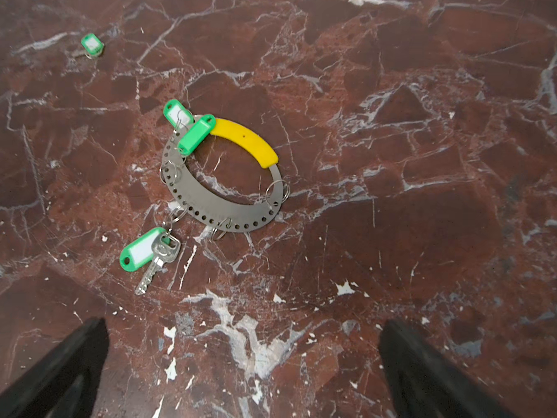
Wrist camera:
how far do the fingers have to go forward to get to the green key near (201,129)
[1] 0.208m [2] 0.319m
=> [1] 0.208m
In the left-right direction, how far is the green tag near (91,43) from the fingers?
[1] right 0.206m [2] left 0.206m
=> [2] left 0.206m
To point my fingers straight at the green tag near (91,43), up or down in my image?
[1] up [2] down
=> [1] up
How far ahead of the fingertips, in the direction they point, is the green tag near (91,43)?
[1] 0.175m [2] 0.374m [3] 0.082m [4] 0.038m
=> [2] 0.374m
